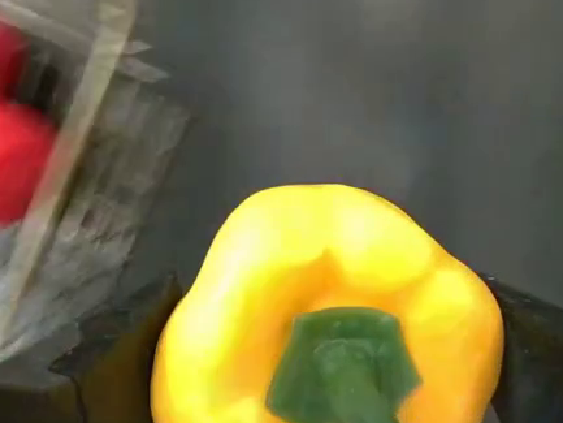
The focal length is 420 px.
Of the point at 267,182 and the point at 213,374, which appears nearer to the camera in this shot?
the point at 213,374

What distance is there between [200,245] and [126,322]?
187 millimetres

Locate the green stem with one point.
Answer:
(340, 368)

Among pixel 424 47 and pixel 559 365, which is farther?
pixel 424 47

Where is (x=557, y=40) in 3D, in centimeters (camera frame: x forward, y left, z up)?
(23.4, -15.4, 9.5)

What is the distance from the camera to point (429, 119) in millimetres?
244

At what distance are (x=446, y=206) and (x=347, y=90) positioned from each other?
8.9 centimetres

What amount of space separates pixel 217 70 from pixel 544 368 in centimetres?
23.6

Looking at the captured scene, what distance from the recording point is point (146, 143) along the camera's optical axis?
10.54 inches

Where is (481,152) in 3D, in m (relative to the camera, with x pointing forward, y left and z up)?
(0.239, -0.114, 0.033)

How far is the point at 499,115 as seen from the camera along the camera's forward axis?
0.238 m

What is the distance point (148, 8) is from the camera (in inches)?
10.56

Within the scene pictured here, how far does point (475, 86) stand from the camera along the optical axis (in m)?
0.240

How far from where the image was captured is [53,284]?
27.7 cm

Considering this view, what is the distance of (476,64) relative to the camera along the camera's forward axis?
24.0cm

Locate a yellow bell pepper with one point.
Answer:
(328,310)

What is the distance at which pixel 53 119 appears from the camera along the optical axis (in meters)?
0.277

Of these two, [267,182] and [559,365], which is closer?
[559,365]
